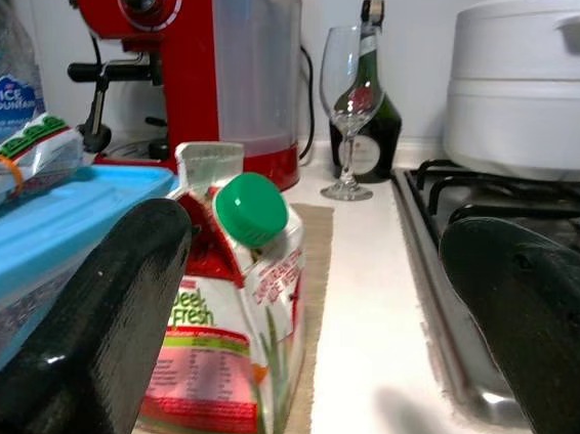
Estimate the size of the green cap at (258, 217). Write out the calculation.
Real size ≈ 2.6 cm
Endpoints: (228, 183), (275, 236)
Size in the image = √((275 − 228)² + (236 − 183)²) = 71 px
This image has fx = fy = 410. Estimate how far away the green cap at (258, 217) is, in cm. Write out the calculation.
Distance from the camera = focal length × real size ÷ size in the image = 410 × 2.6 ÷ 71 = 15.0 cm
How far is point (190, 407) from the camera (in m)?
0.15
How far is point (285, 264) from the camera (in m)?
0.17
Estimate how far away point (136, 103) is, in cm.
66.3
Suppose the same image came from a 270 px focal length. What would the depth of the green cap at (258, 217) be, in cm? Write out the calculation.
Distance from the camera = focal length × real size ÷ size in the image = 270 × 2.6 ÷ 71 = 9.9 cm
